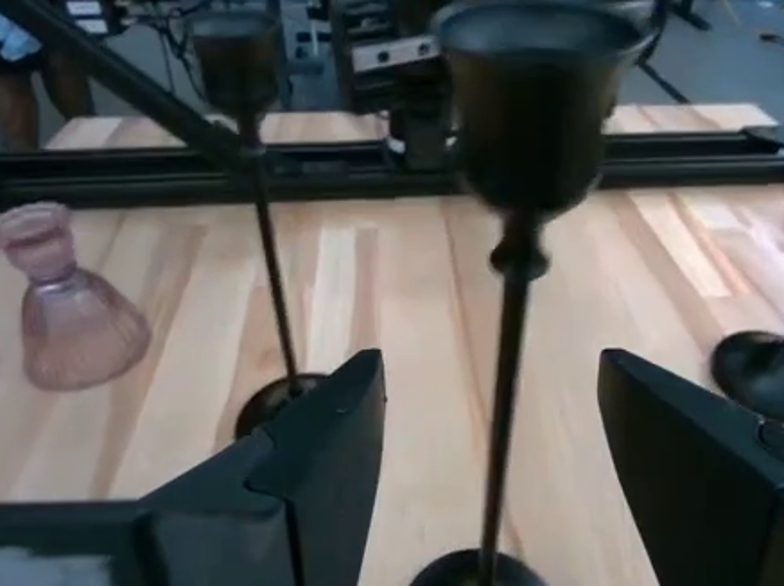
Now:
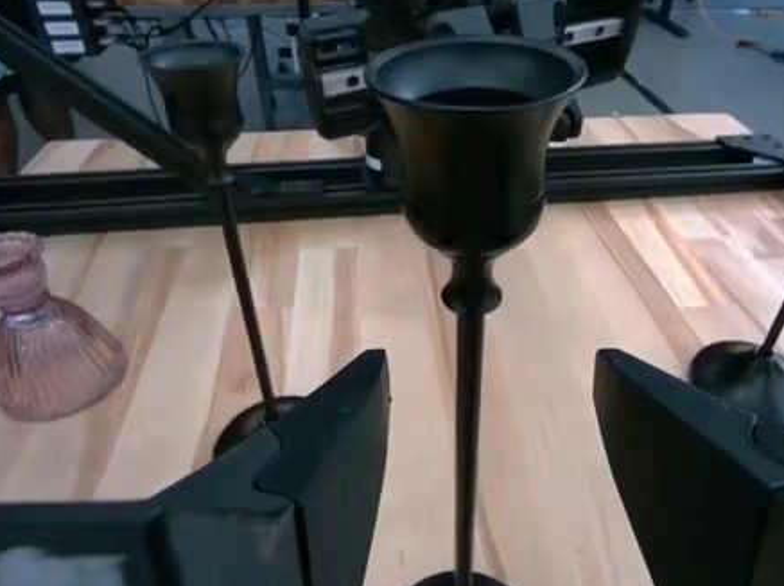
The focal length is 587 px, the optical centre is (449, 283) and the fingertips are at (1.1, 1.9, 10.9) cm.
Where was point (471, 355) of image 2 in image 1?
[515, 324]
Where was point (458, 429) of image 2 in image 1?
[492, 402]
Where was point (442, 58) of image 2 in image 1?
[504, 15]
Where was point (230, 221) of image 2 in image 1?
[261, 193]
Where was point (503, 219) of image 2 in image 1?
[559, 179]
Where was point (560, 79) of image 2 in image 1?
[624, 38]
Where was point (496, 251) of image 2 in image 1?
[548, 214]
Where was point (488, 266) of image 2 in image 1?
[538, 230]
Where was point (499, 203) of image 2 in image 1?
[556, 161]
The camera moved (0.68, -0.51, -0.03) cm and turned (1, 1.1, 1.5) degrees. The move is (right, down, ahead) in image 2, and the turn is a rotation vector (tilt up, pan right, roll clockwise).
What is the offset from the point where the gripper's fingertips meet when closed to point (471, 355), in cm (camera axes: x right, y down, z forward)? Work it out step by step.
Same point in image 1: (515, 324)
Lens distortion: small
With the camera's turn undone = (515, 324) rotated by (-1, -1.1, -1.5) degrees = (505, 333)
Shift in x = 505 - 471 = 34 px
Pixels from centre = 505 - 449 = 56 px
Depth = (focal length * move right - pixels from centre * move ahead) / shift = (587 * 0.68 - 56 * (-0.03)) / 34 = (399.16 - (-1.68)) / 34 = 400.84 / 34 = 11.8 cm
Right of the camera = (x - centre x) * depth / focal length = (471 - 449) * 11.8 / 587 = 0.4 cm
Down from the camera = (y - centre y) * depth / focal length = (355 - 283) * 11.8 / 587 = 1.4 cm
Offset = (right, down, depth) - fingertips = (0.4, 1.4, 11.8) - (1.1, 1.9, 10.9) = (-0.7, -0.5, 0.9) cm
Between the fingers? maybe
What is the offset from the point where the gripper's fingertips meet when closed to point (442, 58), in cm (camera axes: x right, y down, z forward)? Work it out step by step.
Same point in image 1: (504, 15)
Lens distortion: small
With the camera's turn undone = (504, 15) rotated by (-1, -1.1, -1.5) degrees = (485, 26)
Shift in x = 485 - 442 = 43 px
Pixels from centre = 485 - 449 = 36 px
Depth = (focal length * move right - pixels from centre * move ahead) / shift = (587 * 0.68 - 36 * (-0.03)) / 43 = (399.16 - (-1.08)) / 43 = 400.24 / 43 = 9.3 cm
Right of the camera = (x - centre x) * depth / focal length = (442 - 449) * 9.3 / 587 = -0.1 cm
Down from the camera = (y - centre y) * depth / focal length = (58 - 283) * 9.3 / 587 = -3.6 cm
Offset = (right, down, depth) - fingertips = (-0.1, -3.6, 9.3) - (1.1, 1.9, 10.9) = (-1.2, -5.5, -1.6) cm
Between the fingers? no
